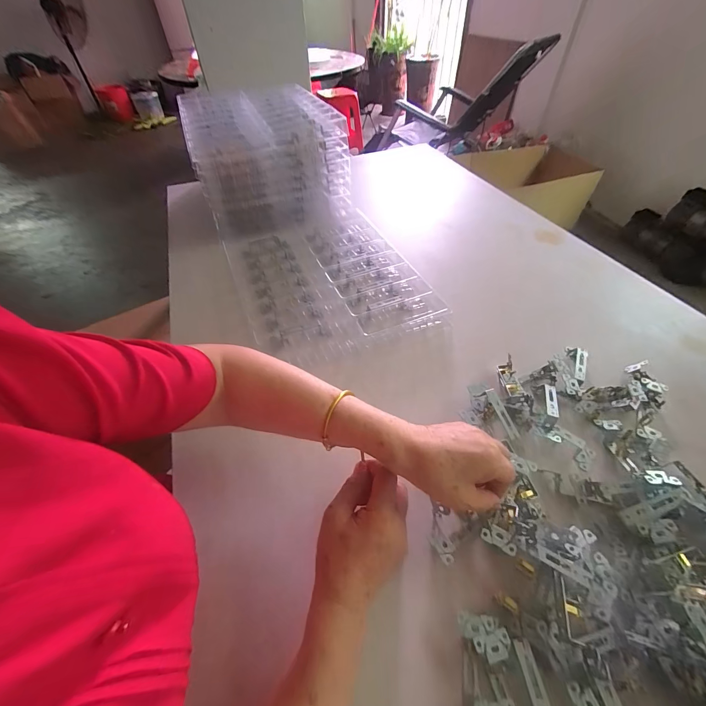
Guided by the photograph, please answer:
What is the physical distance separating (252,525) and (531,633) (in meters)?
0.291

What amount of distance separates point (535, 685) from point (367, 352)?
1.344 ft

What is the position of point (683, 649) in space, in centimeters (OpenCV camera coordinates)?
(27.8, 25.0, 27.5)

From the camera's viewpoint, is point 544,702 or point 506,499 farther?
point 506,499

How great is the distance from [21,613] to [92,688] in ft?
0.191

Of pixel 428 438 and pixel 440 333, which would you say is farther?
pixel 440 333

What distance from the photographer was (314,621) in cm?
27.7

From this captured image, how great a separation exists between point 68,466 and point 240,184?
67.8 cm

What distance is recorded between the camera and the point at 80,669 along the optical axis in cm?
18.0

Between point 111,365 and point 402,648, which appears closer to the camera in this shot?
point 111,365

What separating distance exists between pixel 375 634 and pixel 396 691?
0.139ft

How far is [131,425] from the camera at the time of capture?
27.7 centimetres

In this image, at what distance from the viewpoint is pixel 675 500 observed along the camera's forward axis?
331 millimetres

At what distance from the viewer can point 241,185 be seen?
723 mm

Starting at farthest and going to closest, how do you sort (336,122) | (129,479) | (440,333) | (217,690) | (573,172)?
1. (573,172)
2. (336,122)
3. (440,333)
4. (217,690)
5. (129,479)

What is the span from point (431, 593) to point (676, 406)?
441 millimetres

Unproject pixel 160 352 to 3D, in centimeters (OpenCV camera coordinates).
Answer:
(-18.3, -0.1, 31.1)

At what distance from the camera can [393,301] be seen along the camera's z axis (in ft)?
1.996

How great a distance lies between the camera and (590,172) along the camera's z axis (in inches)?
75.99

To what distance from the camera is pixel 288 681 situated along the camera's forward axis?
25.6 centimetres

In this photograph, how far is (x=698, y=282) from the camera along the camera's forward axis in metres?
1.842

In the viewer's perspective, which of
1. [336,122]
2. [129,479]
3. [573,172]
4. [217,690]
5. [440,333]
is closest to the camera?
[129,479]

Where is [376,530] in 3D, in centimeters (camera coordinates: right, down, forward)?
(2.1, 16.4, 30.2)
